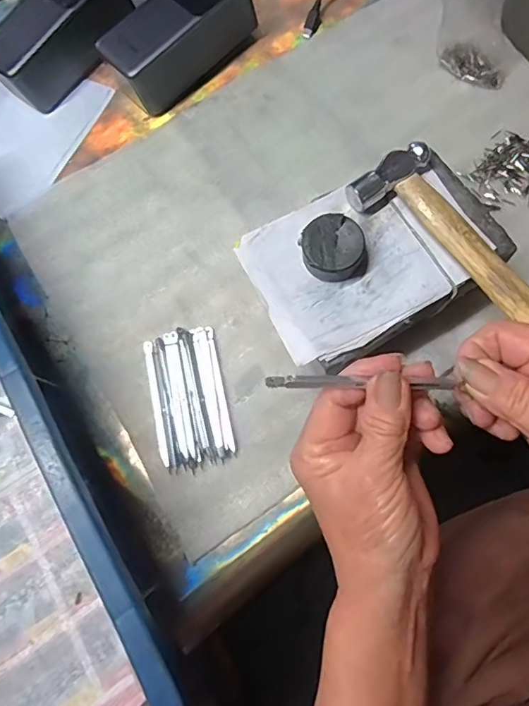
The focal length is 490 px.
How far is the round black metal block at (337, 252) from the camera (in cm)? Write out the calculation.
Edge pixels: (298, 245), (366, 245)
Actual size: about 4.3 cm
Size in the image = 366 - 298 = 68 px
Depth = focal length * actual size / size in the image = 490 * 4.3 / 68 = 31.0 cm
